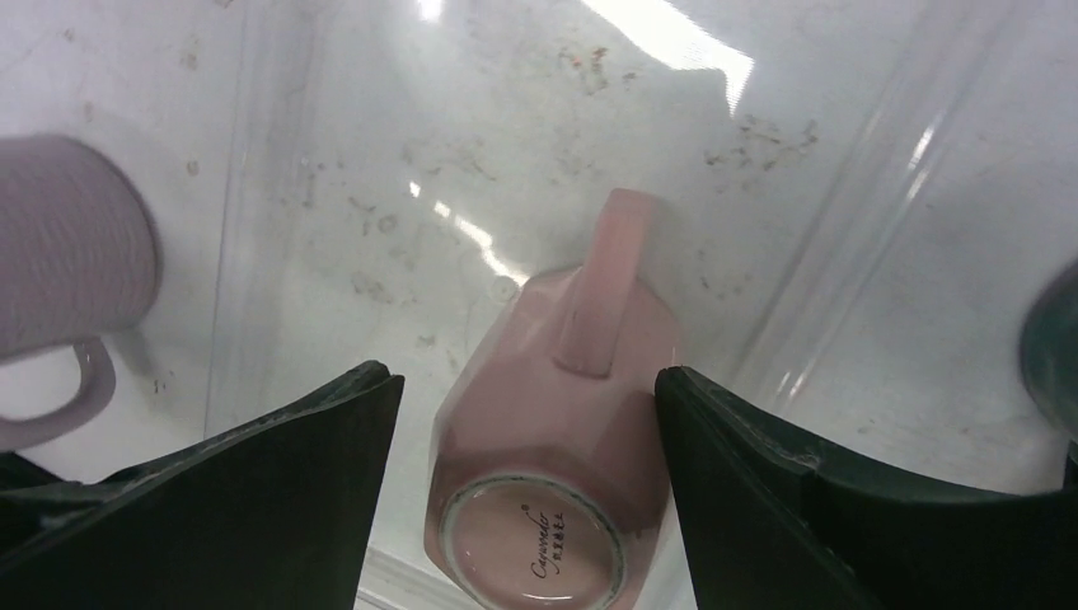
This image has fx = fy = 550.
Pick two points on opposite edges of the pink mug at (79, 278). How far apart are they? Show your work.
Physical size ≈ 13.5 cm
Endpoints: (79, 144), (79, 425)
Apparent size = 425 − 144 = 281 px
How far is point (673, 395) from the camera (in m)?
0.128
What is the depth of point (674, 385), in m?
0.129
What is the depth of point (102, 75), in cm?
24.9
